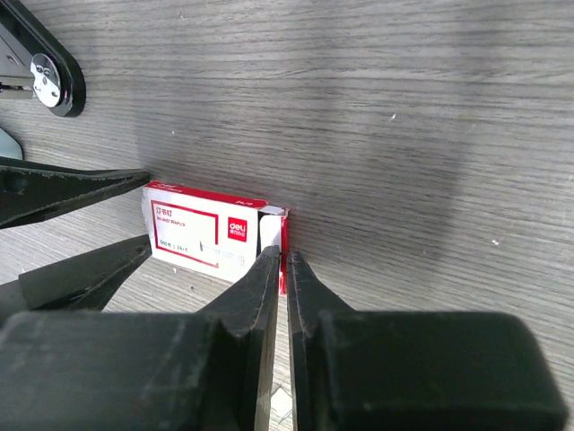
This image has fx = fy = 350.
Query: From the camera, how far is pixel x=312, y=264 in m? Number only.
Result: 0.152
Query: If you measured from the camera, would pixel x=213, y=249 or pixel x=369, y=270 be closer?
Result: pixel x=369, y=270
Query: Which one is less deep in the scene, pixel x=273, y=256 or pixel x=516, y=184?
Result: pixel x=516, y=184
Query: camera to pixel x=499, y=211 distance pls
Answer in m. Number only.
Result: 0.111
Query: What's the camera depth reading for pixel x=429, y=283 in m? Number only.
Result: 0.129
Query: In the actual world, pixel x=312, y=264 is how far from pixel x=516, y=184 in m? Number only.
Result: 0.081
